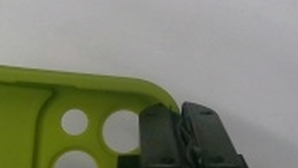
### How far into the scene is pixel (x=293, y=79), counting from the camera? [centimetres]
17.4 centimetres

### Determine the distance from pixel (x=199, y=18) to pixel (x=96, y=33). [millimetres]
50 millimetres

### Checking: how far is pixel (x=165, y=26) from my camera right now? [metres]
0.183 metres

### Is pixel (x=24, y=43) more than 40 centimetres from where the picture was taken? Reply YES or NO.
NO

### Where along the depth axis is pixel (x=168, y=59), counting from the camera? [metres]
0.176 metres

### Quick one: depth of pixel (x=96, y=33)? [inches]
7.1 inches

